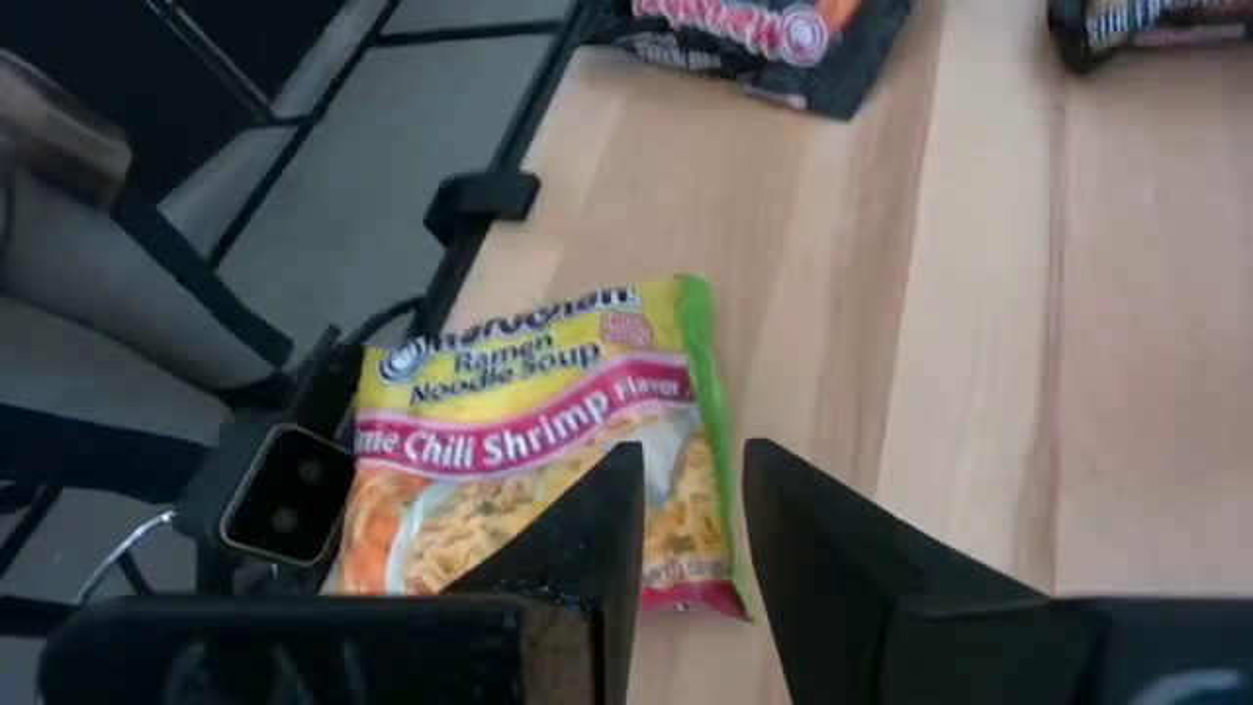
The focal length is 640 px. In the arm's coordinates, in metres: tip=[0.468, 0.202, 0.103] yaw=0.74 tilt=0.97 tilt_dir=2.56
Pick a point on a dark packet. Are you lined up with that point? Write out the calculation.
Dark packet: pixel (797, 49)
Spot straight below the gripper: (781, 590)
Error right in the image ≈ 0.039 m
Error up in the image ≈ 0.215 m
Image right, in the arm's axes = (cos(yaw), sin(yaw)) = (cos(0.74), sin(0.74)) = (0.738, 0.674)
Image up, in the arm's axes = (-sin(yaw), cos(yaw)) = (-0.674, 0.738)
Move = error right × image right + error up × image up = 0.039 × (0.738, 0.674) + 0.215 × (-0.674, 0.738) = (-0.116, 0.185) m
Goal = tip + move = (0.468, 0.202) + (-0.116, 0.185) = (0.352, 0.387) m
Length of the move = √((-0.116)² + 0.185²) = 0.218 m
Lined up (within 0.02 m)? 0.218 ≥ 0.02, so no
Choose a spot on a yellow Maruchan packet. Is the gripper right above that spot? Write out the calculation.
Yellow Maruchan packet: pixel (498, 404)
Spot straight below the gripper: (781, 590)
Error right in the image ≈ -0.076 m
Error up in the image ≈ 0.055 m
Image right, in the arm's axes = (cos(yaw), sin(yaw)) = (cos(0.74), sin(0.74)) = (0.738, 0.674)
Image up, in the arm's axes = (-sin(yaw), cos(yaw)) = (-0.674, 0.738)
Move = error right × image right + error up × image up = -0.076 × (0.738, 0.674) + 0.055 × (-0.674, 0.738) = (-0.093, -0.011) m
Goal = tip + move = (0.468, 0.202) + (-0.093, -0.011) = (0.375, 0.191) m
Length of the move = √((-0.093)² + (-0.011)²) = 0.094 m
Lined up (within 0.02 m)? 0.094 ≥ 0.02, so no
